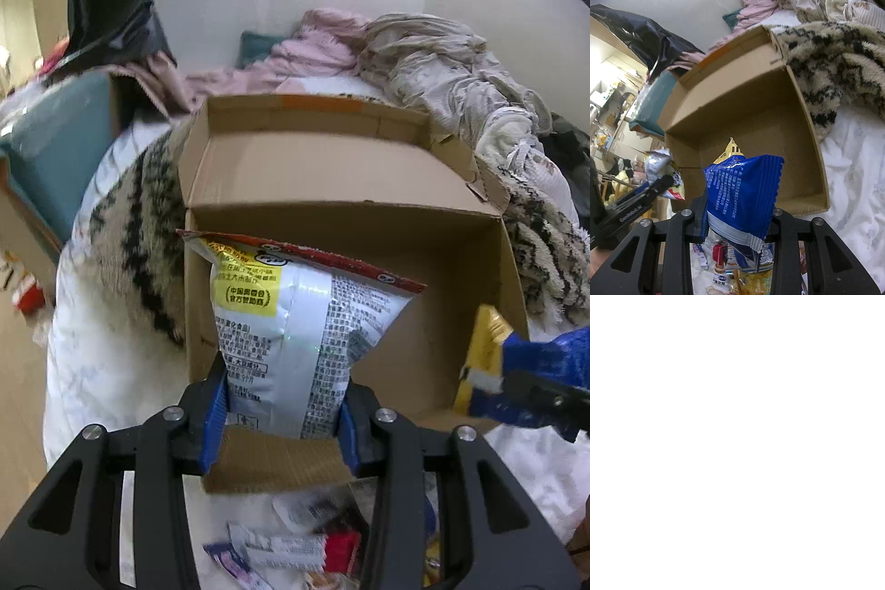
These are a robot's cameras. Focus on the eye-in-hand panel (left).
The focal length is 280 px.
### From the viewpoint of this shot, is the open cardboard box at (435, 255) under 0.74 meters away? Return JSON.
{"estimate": true}

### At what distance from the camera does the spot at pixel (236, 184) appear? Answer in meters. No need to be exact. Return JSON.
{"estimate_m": 0.19}

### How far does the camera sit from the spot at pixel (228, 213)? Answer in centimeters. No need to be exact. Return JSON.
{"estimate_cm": 18}

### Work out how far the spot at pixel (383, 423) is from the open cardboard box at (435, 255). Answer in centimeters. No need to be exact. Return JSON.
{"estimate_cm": 27}

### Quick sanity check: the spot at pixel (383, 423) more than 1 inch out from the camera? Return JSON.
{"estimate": true}

